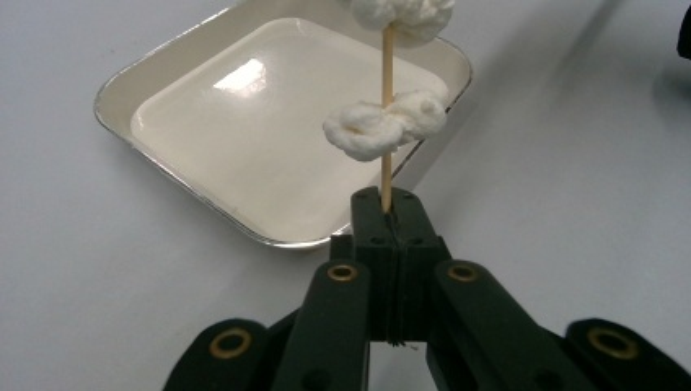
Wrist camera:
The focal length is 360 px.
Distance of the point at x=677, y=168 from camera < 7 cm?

no

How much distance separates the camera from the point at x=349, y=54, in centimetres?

21.7 cm

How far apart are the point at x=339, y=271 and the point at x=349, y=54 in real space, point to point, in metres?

0.176 m

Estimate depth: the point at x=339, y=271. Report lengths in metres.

0.074 m

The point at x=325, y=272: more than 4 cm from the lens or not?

yes

